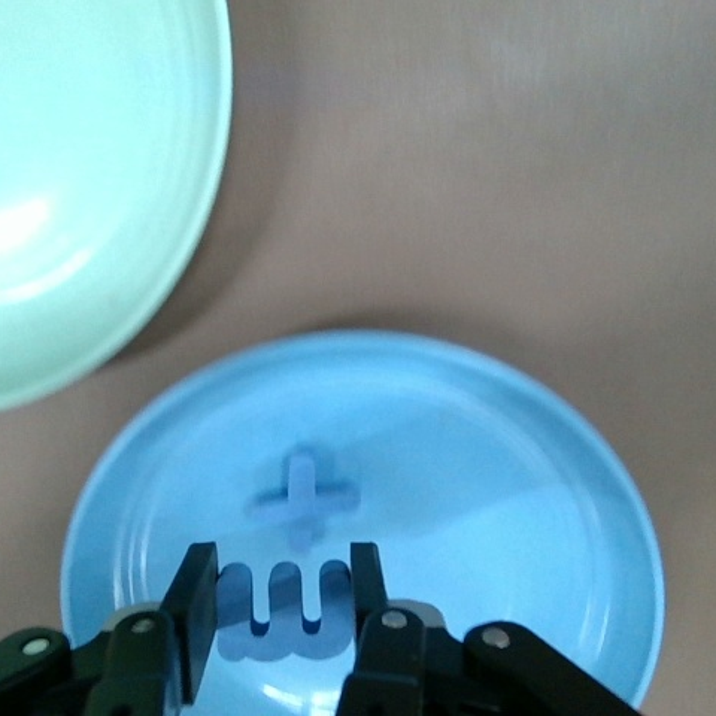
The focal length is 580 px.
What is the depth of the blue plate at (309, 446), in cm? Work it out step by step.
True size ≈ 18.5 cm
Opposite edges: (70, 531), (647, 512)
Apparent size = √((647 − 70)² + (531 − 512)²) = 577 px
Depth = focal length × true size ÷ apparent size = 580 × 18.5 ÷ 577 = 18.6 cm
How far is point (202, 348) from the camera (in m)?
0.200
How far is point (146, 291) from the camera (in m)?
0.180
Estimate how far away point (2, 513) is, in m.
0.219
